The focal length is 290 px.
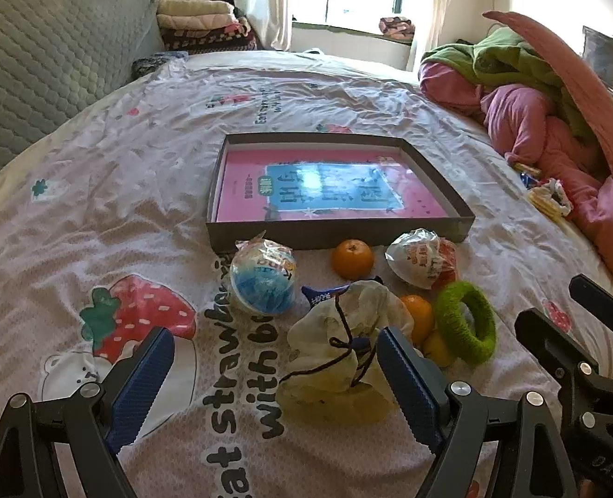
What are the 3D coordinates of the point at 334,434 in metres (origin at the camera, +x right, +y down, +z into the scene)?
(0.021, 0.120, 0.158)

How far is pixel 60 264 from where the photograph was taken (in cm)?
21.2

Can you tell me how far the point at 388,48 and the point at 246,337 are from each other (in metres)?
3.247

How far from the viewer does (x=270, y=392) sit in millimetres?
178

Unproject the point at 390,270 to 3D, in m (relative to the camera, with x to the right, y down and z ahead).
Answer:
(0.082, 0.021, 0.272)

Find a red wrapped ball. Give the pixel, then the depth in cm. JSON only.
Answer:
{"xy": [422, 258], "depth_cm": 22.7}

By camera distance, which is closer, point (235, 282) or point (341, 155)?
point (235, 282)

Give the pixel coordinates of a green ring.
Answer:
[466, 320]

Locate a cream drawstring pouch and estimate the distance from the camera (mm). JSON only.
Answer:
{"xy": [338, 356], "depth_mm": 149}

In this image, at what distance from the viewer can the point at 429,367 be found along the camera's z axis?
0.083 m

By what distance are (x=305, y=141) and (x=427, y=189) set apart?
0.206 meters

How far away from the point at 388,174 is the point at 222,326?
328 millimetres

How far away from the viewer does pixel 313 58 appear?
132.8 centimetres

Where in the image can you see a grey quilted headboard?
[4, 72]

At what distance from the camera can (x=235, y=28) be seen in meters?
1.434

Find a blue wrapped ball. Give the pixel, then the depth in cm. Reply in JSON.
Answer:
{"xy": [262, 279], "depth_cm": 18.9}

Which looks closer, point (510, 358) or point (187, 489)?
point (187, 489)

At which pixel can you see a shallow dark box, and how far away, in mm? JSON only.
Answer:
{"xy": [463, 221], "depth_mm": 300}

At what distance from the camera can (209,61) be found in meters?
1.124

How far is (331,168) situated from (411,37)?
3.065 meters

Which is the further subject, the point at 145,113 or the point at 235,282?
the point at 145,113

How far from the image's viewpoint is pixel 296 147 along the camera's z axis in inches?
17.41

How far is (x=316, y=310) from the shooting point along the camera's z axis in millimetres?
177
